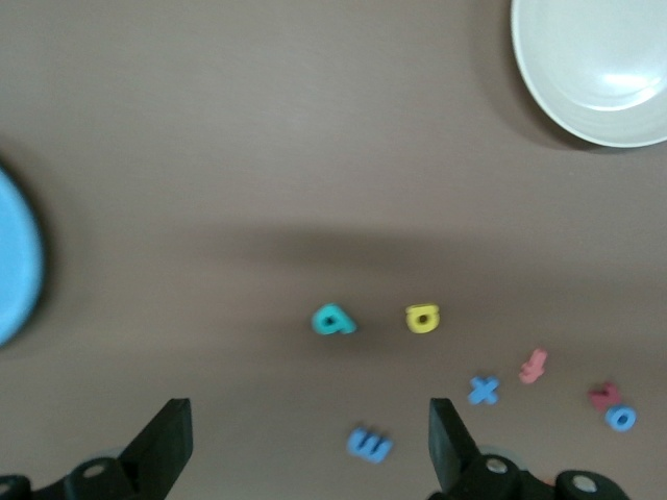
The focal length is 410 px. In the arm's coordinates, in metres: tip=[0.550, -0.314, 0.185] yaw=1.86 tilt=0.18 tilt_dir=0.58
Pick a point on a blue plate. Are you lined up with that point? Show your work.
Blue plate: pixel (22, 250)
Spot straight below the gripper: (313, 269)
Error right in the picture ≈ -0.231 m
Error up in the picture ≈ 0.029 m
Picture right, in the arm's axes = (cos(yaw), sin(yaw)) = (cos(1.86), sin(1.86)) = (-0.285, 0.958)
Picture up, in the arm's axes = (-sin(yaw), cos(yaw)) = (-0.958, -0.285)
Move = error right × picture right + error up × picture up = -0.231 × (-0.285, 0.958) + 0.029 × (-0.958, -0.285) = (0.038, -0.230) m
Goal = tip + move = (0.550, -0.314) + (0.038, -0.230) = (0.588, -0.544) m
Distance to move = √(0.038² + (-0.230)²) = 0.233 m
Lined up (within 0.02 m)? 0.233 ≥ 0.02, so no
